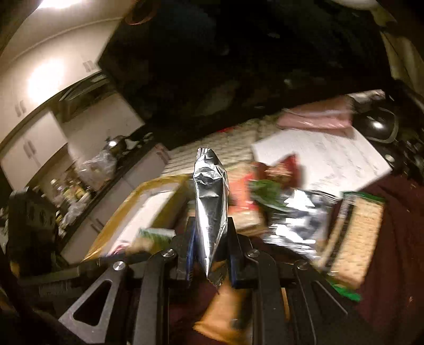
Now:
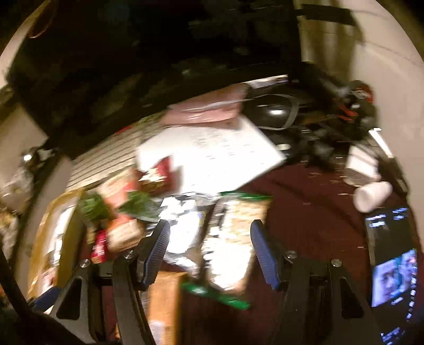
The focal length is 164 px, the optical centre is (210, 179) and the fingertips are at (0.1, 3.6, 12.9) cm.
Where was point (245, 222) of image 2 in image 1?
[367, 219]
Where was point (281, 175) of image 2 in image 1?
[388, 184]
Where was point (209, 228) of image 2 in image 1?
[337, 222]
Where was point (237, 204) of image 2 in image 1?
[361, 202]
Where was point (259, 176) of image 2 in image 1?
[371, 182]
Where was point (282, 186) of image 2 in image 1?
[390, 193]
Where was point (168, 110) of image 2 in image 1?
[284, 113]
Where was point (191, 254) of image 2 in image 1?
[317, 245]
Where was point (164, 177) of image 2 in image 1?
[291, 172]
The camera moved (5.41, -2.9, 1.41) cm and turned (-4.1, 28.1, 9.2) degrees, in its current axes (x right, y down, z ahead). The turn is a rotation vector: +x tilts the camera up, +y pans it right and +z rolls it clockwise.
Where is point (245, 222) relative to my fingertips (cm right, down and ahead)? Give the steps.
Same point in image 1: (367, 219)
Lens distortion: noticeable, but triangulation still works here
With the camera's turn undone = (367, 219) rotated by (4.1, -28.1, -9.2) degrees = (258, 185)
Disparity in y = 185 − 222 = -37 px
Pixels from centre = 185 − 179 = 6 px
Depth = (focal length × move down − pixels from centre × move ahead) / disparity = (164 × (-2.9) − 6 × 1.41) / (-37) = (-475.6 − 8.46) / (-37) = -484.06 / (-37) = 13.1 cm
Right of the camera = (x − centre x) × depth / focal length = (245 − 210) × 13.1 / 164 = 2.8 cm
Down from the camera = (y − centre y) × depth / focal length = (222 − 179) × 13.1 / 164 = 3.4 cm
From the fingertips = (right, down, depth) − fingertips = (2.8, 3.4, 13.1) − (0.1, 3.6, 12.9) = (2.7, -0.2, 0.2) cm
Between the fingers? maybe
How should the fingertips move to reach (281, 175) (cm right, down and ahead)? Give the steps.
Same point in image 1: (388, 184)
Lens distortion: too large to triangulate
Estimated depth ≈ 17.2 cm
Right of the camera ≈ 7.9 cm
Down from the camera ≈ -0.5 cm
From the fingertips = (right, down, depth) − fingertips = (7.9, -0.5, 17.2) − (0.1, 3.6, 12.9) = (7.8, -4.1, 4.3) cm
Between the fingers? no
